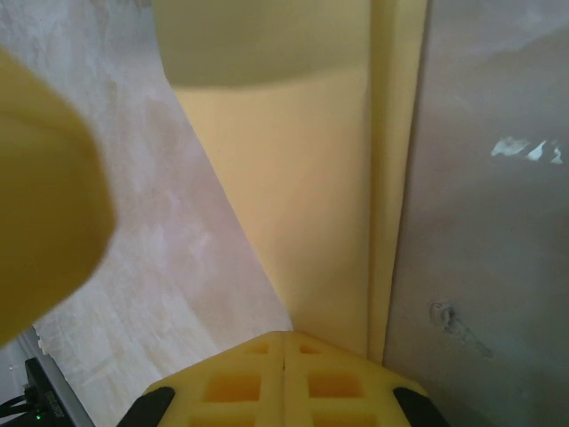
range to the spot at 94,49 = 148 mm
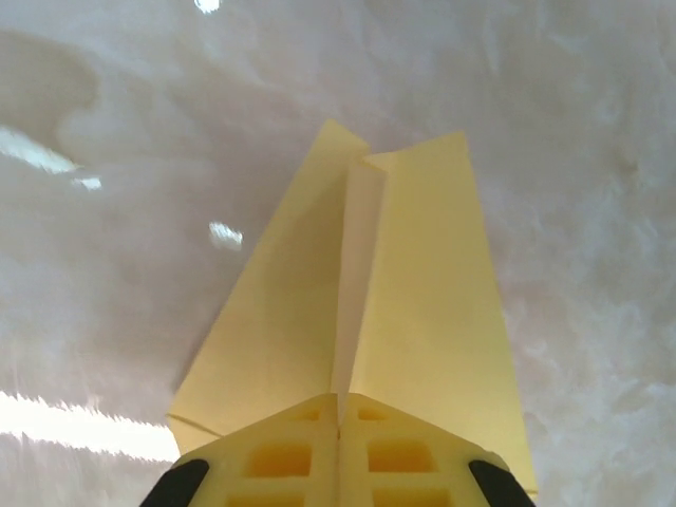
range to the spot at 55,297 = 110 mm
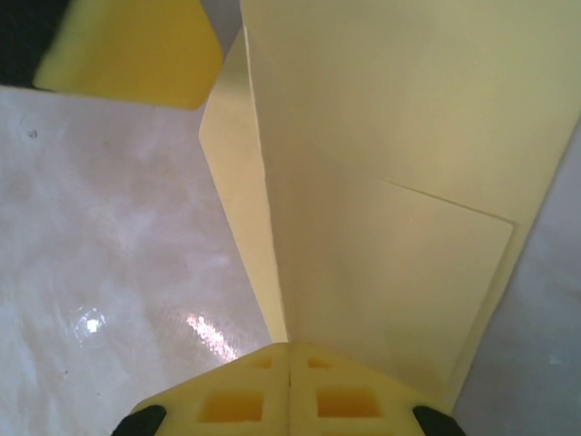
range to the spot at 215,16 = 129 mm
